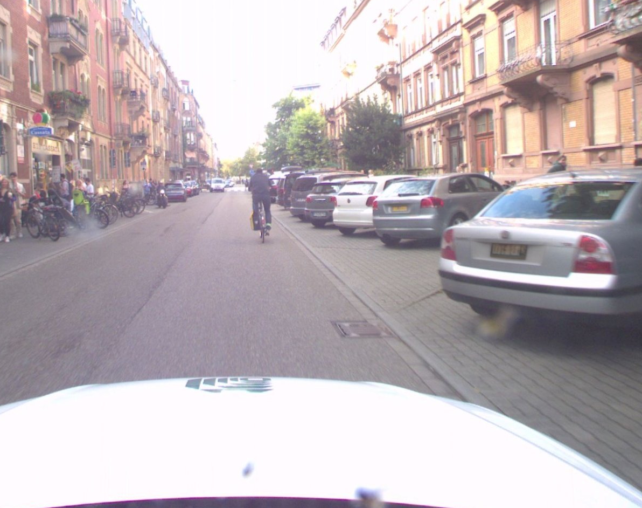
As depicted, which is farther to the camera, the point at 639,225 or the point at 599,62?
the point at 599,62

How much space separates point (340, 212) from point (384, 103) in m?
23.9

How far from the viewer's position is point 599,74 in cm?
1820

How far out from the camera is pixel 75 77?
24.3 m

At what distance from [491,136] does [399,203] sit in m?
17.3

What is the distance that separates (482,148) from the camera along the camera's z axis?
89.6 ft

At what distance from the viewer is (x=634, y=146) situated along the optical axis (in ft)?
56.6

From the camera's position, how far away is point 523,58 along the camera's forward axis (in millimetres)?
22185

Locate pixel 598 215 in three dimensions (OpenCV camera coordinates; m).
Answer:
(2.24, -0.36, 4.89)

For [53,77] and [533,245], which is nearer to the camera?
[533,245]

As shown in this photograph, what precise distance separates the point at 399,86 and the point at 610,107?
792 inches

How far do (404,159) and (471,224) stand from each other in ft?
109

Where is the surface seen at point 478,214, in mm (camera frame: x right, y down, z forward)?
(1496, -422, 5577)

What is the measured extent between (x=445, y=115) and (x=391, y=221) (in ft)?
68.8

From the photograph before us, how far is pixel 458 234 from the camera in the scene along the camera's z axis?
17.1ft

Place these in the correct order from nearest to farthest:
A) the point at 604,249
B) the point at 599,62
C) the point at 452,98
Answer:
the point at 604,249
the point at 599,62
the point at 452,98

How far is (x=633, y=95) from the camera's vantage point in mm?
17006

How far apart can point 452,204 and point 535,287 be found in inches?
237

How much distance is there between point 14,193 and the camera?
40.5 ft

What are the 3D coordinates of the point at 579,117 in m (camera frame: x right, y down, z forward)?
(8.59, -4.74, 19.45)

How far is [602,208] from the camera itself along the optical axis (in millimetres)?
4898

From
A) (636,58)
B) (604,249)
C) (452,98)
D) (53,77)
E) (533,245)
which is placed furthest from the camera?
(452,98)

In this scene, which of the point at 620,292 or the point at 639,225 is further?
the point at 639,225
